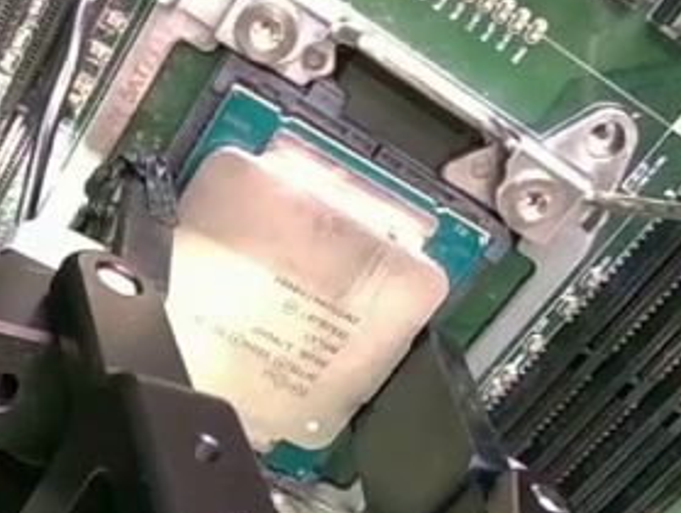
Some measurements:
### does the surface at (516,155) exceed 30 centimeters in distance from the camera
nope

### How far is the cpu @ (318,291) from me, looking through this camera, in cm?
about 15.0 centimeters

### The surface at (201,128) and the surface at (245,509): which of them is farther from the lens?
the surface at (201,128)

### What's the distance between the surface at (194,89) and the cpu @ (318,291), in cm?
about 3.5 centimeters

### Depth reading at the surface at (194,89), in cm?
about 14.4 centimeters

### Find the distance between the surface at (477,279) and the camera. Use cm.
about 15.8 centimeters

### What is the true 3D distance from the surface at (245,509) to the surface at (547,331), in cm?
about 9.3 centimeters

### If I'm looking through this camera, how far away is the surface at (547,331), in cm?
about 16.4 centimeters

